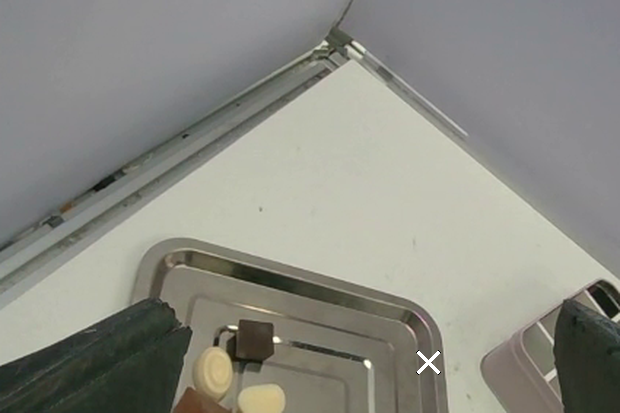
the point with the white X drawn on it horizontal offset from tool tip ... Right 4.1 centimetres
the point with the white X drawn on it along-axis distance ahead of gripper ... 17.8 centimetres
